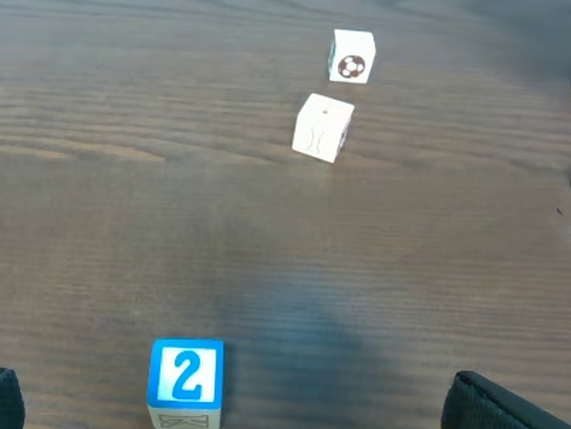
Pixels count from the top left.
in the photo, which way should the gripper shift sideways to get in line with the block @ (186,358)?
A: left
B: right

A

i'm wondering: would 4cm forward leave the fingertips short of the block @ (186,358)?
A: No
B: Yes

B

